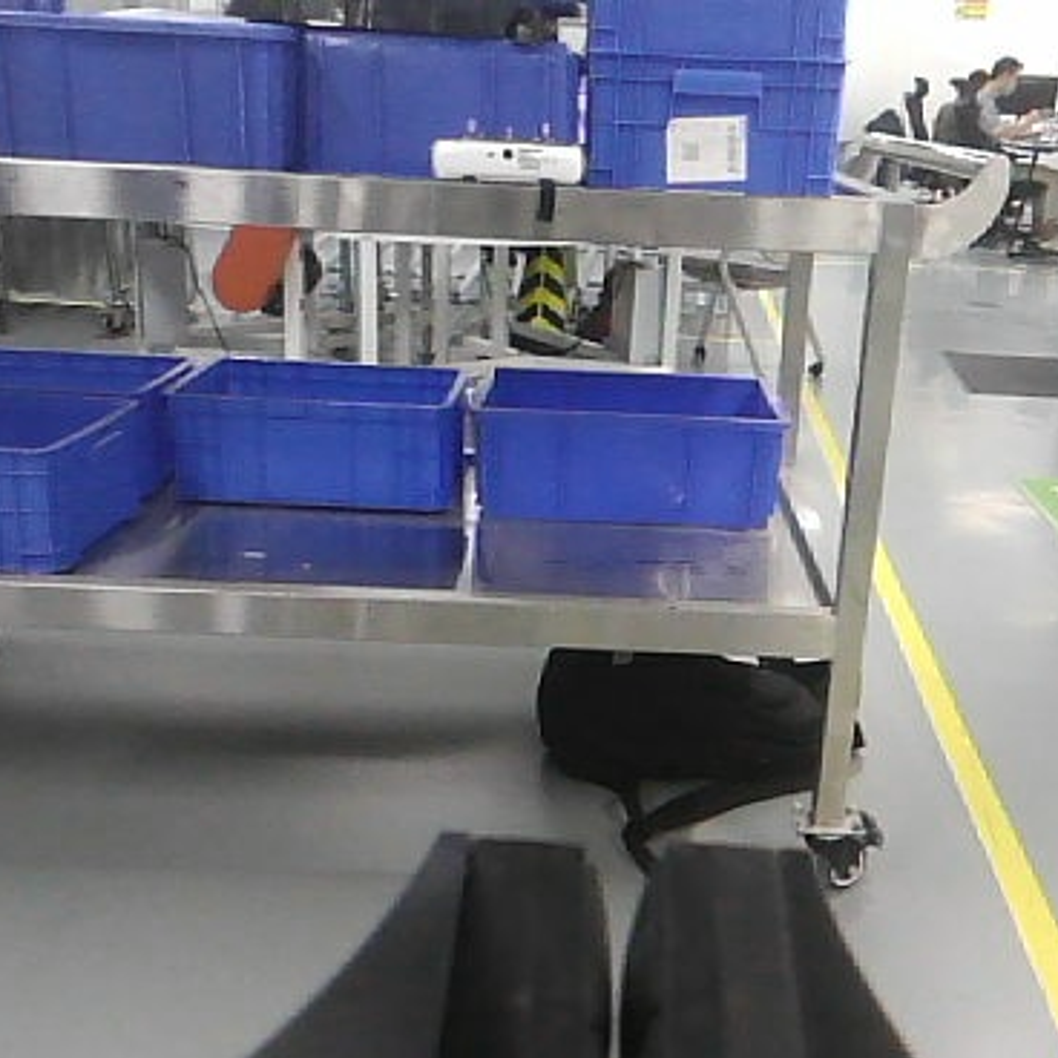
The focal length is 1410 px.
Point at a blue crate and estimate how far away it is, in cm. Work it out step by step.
Location: (576, 447)
Edge pixels: (480, 440), (781, 454)
Apparent size = √((781 − 480)² + (454 − 440)²) = 301 px
Actual size ≈ 40.4 cm
Depth = focal length × actual size / apparent size = 1410 × 40.4 / 301 = 189.2 cm
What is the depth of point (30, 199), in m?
1.491
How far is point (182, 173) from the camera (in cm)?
145.2
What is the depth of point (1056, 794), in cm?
225.5
